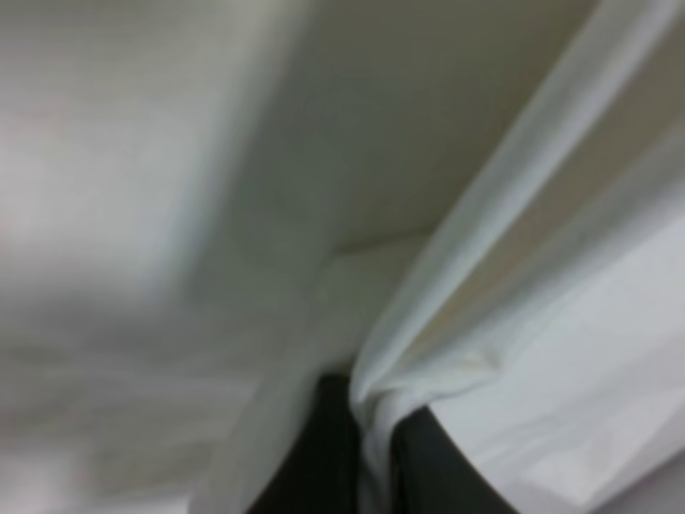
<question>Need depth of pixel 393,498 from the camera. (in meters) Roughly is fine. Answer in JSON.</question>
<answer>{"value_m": 0.10}</answer>
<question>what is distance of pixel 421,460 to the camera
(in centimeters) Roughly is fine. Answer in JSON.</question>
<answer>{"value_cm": 9}</answer>
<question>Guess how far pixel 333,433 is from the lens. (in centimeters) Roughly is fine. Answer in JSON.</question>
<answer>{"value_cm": 9}</answer>
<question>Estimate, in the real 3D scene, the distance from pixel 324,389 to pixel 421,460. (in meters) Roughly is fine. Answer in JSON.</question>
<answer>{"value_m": 0.03}</answer>
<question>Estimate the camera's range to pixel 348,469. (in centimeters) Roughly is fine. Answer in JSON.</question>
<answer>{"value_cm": 9}</answer>
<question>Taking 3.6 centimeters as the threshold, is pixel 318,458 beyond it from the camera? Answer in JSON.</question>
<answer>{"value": true}</answer>
